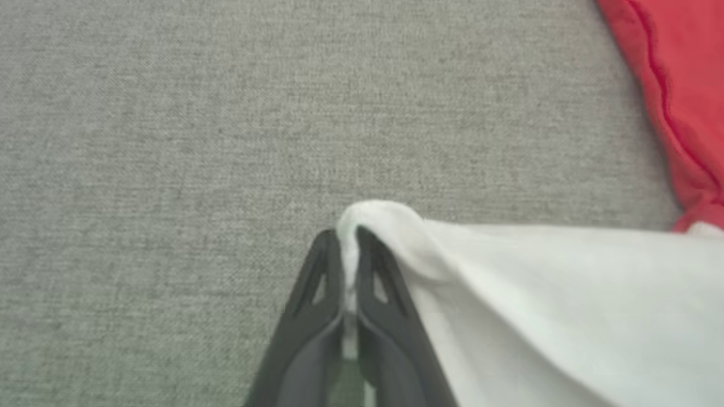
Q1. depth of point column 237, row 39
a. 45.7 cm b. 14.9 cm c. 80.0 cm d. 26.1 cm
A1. b

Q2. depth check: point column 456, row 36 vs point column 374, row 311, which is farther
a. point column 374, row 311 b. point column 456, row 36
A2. b

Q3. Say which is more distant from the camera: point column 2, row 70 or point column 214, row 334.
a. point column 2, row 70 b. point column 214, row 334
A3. a

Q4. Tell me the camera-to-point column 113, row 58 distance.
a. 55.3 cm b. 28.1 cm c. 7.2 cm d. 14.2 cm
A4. d

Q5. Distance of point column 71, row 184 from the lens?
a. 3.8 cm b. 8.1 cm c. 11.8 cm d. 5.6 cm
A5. c

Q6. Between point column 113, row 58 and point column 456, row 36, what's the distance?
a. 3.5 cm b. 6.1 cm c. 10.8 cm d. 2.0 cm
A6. c

